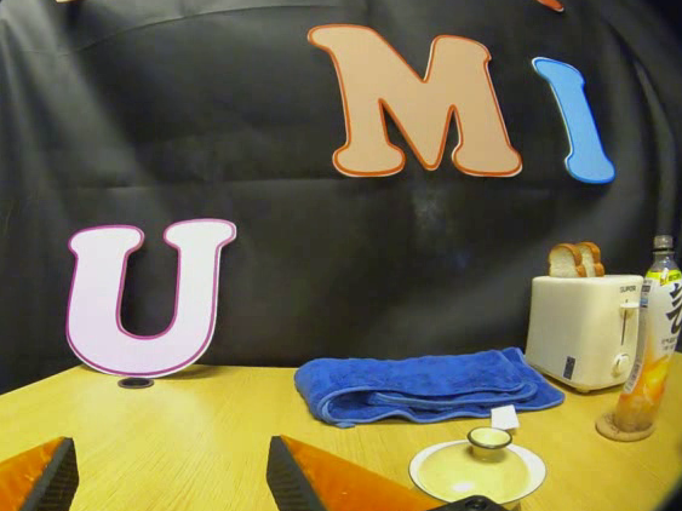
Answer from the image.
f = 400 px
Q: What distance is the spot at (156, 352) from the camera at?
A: 0.566 meters
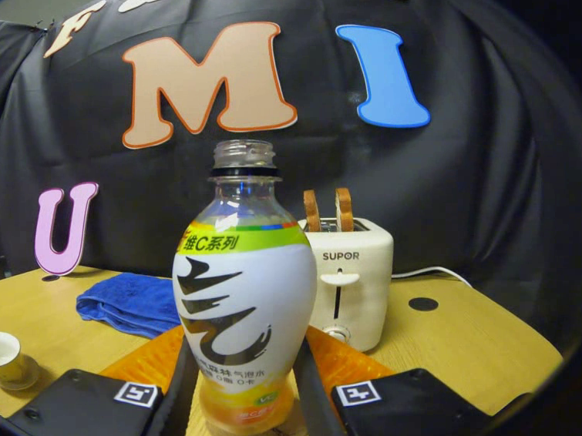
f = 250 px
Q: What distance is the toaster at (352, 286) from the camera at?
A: 0.248 meters
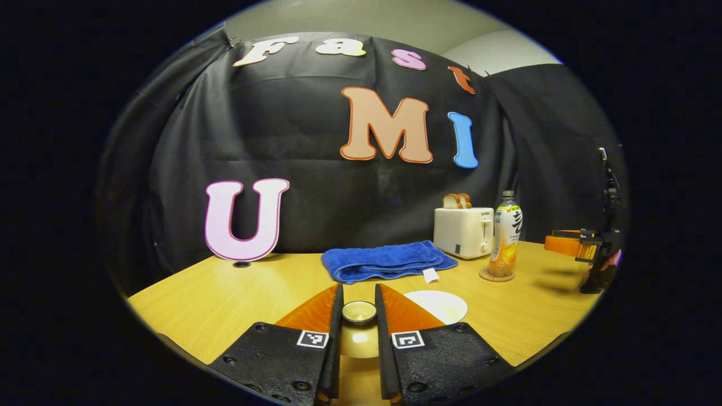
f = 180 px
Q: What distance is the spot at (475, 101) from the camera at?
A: 0.763 meters
